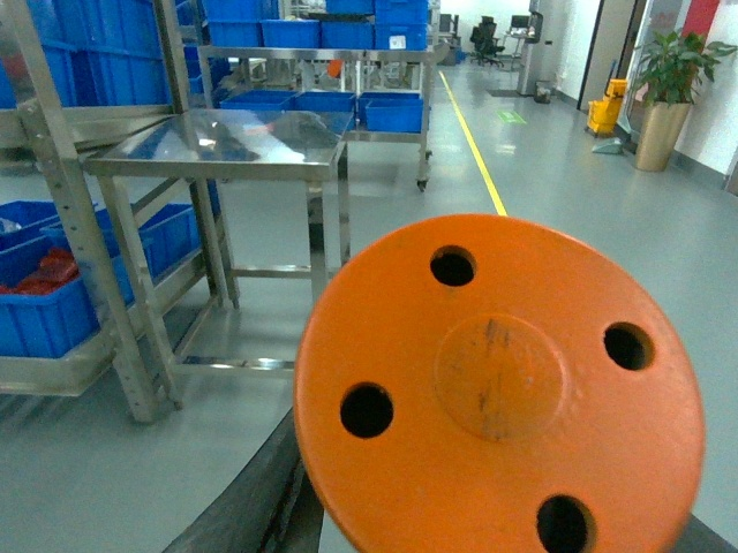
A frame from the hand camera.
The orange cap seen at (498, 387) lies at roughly 3 inches from the camera.
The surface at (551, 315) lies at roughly 3 inches from the camera.
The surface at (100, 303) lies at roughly 44 inches from the camera.
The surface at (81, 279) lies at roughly 44 inches from the camera.
